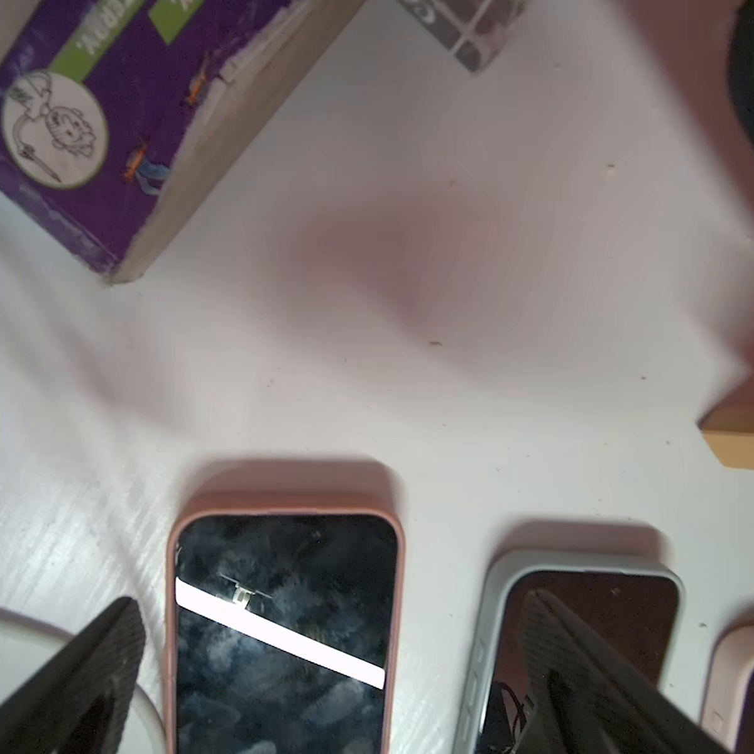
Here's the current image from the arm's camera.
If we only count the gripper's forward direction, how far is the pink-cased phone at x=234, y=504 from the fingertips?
About 3.9 cm, forward only.
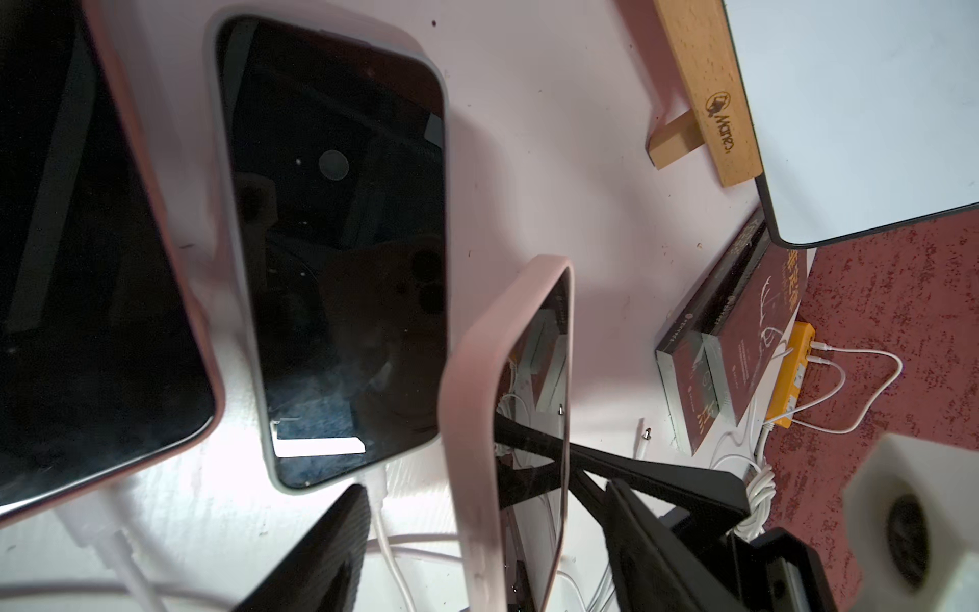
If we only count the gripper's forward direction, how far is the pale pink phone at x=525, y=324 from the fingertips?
About 0.9 cm, forward only.
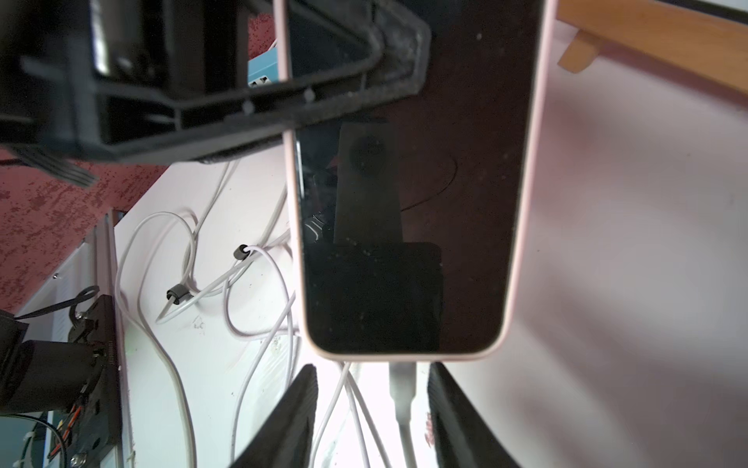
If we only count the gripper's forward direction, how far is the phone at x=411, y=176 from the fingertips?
About 1.7 cm, forward only.
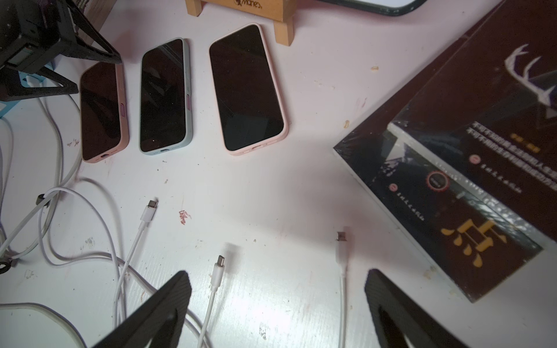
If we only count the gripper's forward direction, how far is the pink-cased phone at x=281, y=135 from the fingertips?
About 13.5 cm, forward only.
